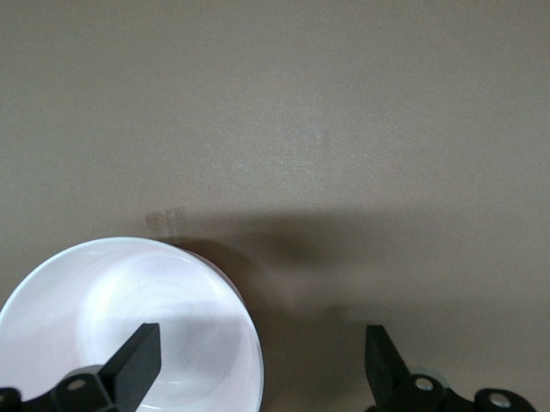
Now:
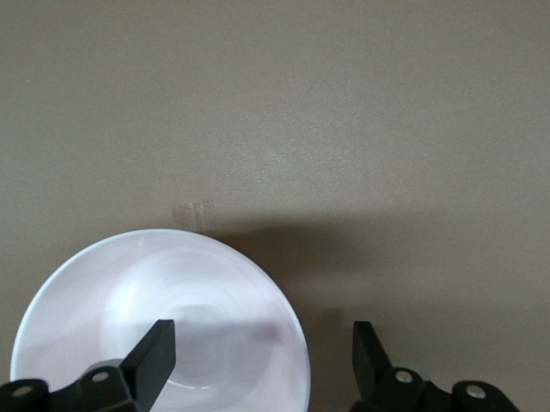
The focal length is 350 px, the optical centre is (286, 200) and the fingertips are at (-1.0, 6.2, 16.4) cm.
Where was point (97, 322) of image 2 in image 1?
[72, 319]
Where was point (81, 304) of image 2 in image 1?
[56, 303]
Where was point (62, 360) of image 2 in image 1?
[37, 353]
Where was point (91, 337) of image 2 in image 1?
[66, 333]
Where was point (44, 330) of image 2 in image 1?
[18, 327]
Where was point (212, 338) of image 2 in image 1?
[183, 335]
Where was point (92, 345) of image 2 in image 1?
[67, 341]
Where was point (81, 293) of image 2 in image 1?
[55, 293]
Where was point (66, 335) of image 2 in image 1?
[41, 331]
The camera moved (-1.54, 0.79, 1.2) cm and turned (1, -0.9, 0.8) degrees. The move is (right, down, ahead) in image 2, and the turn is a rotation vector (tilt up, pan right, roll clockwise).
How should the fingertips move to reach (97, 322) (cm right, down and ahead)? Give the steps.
Same point in image 1: (72, 319)
Lens distortion: small
With the camera's turn undone = (72, 319) rotated by (-1, 0.9, -0.8) degrees = (80, 328)
Shift in x = 80 - 97 = -17 px
Pixels from centre = 80 - 286 = -206 px
Depth = (focal length * move right - pixels from centre * move ahead) / shift = (350 * (-1.54) - (-206) * 1.2) / (-17) = (-539 - (-247.2)) / (-17) = -291.8 / (-17) = 17.2 cm
Right of the camera: about -9.4 cm
Down from the camera: about 6.1 cm
From the fingertips = (right, down, depth) - fingertips = (-9.4, 6.1, 17.2) - (-1.0, 6.2, 16.4) = (-8.4, -0.1, 0.8) cm
If I closed now, would that point be between the fingertips? no
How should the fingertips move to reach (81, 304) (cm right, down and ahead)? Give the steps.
Same point in image 1: (56, 303)
Lens distortion: small
With the camera's turn undone = (56, 303) rotated by (-1, 0.9, -0.8) degrees = (64, 312)
Shift in x = 64 - 81 = -17 px
Pixels from centre = 64 - 286 = -222 px
Depth = (focal length * move right - pixels from centre * move ahead) / shift = (350 * (-1.54) - (-222) * 1.2) / (-17) = (-539 - (-266.4)) / (-17) = -272.6 / (-17) = 16.0 cm
Right of the camera = (x - centre x) * depth / focal length = (81 - 286) * 16.0 / 350 = -9.4 cm
Down from the camera = (y - centre y) * depth / focal length = (304 - 200) * 16.0 / 350 = 4.8 cm
From the fingertips = (right, down, depth) - fingertips = (-9.4, 4.8, 16.0) - (-1.0, 6.2, 16.4) = (-8.4, -1.4, -0.4) cm
If I closed now, would that point be between the fingertips? no
